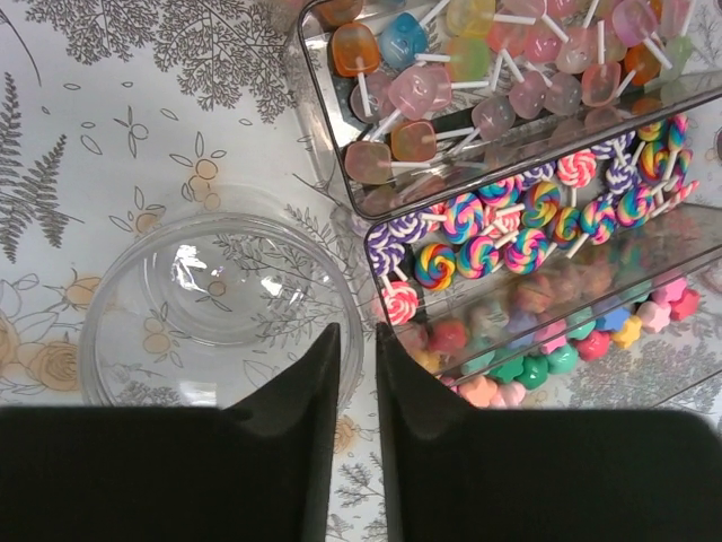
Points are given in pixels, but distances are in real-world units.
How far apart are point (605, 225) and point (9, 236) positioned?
30.7 centimetres

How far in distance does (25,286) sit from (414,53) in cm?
20.9

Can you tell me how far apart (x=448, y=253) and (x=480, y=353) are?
6.3cm

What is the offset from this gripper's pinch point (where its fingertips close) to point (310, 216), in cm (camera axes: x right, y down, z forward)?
(-2.4, -4.9, 7.7)

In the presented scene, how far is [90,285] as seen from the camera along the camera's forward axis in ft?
0.677

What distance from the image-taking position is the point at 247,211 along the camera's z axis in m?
0.217

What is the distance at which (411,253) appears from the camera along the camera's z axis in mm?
245

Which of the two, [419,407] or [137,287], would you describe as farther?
[137,287]

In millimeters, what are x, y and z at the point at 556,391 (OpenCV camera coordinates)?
(137, 81, 308)

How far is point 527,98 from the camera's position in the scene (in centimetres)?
23.0

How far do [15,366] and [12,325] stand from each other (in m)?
0.021

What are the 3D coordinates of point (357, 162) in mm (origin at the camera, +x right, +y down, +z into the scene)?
(-2, -56, 217)

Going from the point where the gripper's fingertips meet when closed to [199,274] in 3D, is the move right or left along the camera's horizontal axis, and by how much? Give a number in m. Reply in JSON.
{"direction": "left", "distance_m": 0.079}

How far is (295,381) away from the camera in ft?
0.311

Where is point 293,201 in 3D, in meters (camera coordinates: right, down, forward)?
(-0.034, -0.037, 0.222)

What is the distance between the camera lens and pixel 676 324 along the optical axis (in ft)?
1.055

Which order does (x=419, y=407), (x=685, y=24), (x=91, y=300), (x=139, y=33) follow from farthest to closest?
(x=685, y=24) → (x=91, y=300) → (x=139, y=33) → (x=419, y=407)

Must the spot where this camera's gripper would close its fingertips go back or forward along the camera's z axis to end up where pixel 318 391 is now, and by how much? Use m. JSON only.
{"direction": "back", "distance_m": 0.060}

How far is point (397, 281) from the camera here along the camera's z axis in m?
0.244

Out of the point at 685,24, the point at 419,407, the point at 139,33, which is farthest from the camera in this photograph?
the point at 685,24

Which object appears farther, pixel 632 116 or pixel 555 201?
pixel 555 201

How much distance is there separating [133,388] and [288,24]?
0.193 m

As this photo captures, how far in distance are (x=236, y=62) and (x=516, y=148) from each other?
14.3 cm

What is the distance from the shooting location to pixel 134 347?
0.220 metres

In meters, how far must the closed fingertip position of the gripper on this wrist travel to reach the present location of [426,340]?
0.116

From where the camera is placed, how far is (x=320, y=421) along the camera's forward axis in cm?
7.8

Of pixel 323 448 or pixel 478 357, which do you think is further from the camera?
pixel 478 357
